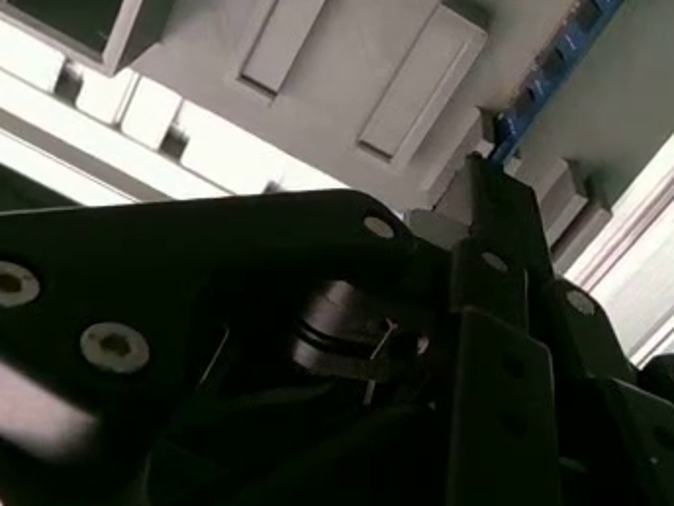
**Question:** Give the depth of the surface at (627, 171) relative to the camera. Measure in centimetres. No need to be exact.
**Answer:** It's 26 cm away.

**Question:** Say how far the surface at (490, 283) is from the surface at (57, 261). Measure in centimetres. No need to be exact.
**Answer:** Approximately 6 cm.

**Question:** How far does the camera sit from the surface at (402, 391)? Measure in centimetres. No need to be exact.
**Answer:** It's 10 cm away.

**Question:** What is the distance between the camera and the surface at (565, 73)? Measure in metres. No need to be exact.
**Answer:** Estimated at 0.22 m.

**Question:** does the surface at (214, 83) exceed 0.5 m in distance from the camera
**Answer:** no

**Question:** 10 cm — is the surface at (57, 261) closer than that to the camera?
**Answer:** yes

